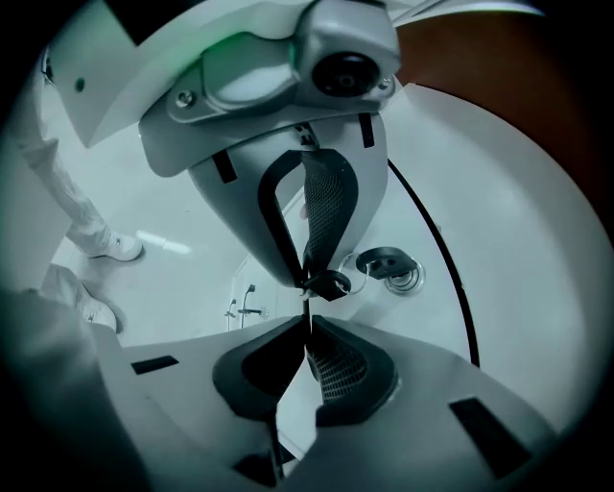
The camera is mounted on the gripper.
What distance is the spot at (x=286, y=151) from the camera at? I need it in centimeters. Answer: 6.4 centimeters
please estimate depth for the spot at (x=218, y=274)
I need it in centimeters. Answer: 56.5 centimeters
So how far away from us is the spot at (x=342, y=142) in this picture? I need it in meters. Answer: 0.067 meters
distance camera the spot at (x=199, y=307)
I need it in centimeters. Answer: 48.7 centimeters
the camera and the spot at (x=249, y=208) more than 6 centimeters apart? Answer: yes
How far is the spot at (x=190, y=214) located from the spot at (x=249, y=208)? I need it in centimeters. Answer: 71.1 centimeters
